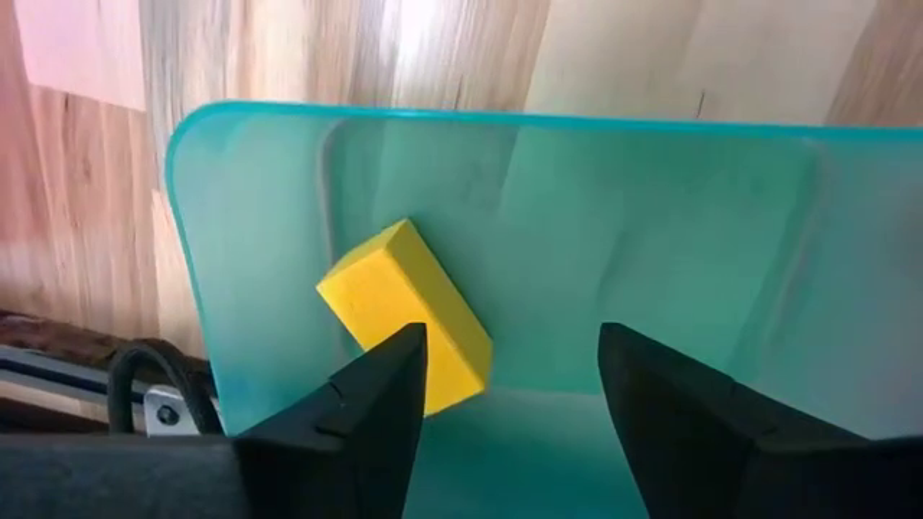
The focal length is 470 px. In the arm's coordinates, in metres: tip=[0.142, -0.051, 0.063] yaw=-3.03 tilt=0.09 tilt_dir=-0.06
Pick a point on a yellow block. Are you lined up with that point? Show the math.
Yellow block: pixel (385, 289)
Spot straight below the gripper: (510, 254)
Error right in the picture ≈ -0.040 m
Error up in the picture ≈ -0.003 m
Picture right, in the arm's axes = (cos(yaw), sin(yaw)) = (cos(-3.03), sin(-3.03)) = (-0.994, -0.111)
Picture up, in the arm's axes = (-sin(yaw), cos(yaw)) = (0.111, -0.994)
Move = error right × picture right + error up × picture up = -0.040 × (-0.994, -0.111) + (-0.003) × (0.111, -0.994) = (0.039, 0.007) m
Target = tip + move = (0.142, -0.051) + (0.039, 0.007) = (0.181, -0.044) m
Length of the move = √(0.039² + 0.007²) = 0.040 m
Lined up (within 0.02 m)? 0.040 ≥ 0.02, so no
